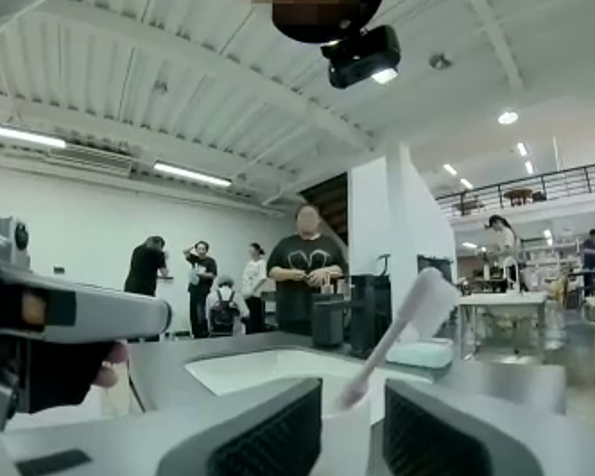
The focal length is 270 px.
Along the camera's viewing axis, the point at (527,43) is one hundred forty-eight centimetres out.
Ranking the point at (413,360) and the point at (441,86) by depth, the farther comes out as the point at (441,86).
Relative to the camera, the point at (497,111) sits at a depth of two hundred one centimetres.
The point at (237,34) sits one hundred eighty centimetres from the camera.
The distance from the point at (441,86) to the point at (413,360) is two hundred seventy-three centimetres.
Along the camera's viewing axis, the point at (287,181) is three hundred ninety-four centimetres out.
The point at (497,111) lies at a distance from the point at (527,43) of about sixty-nine centimetres.
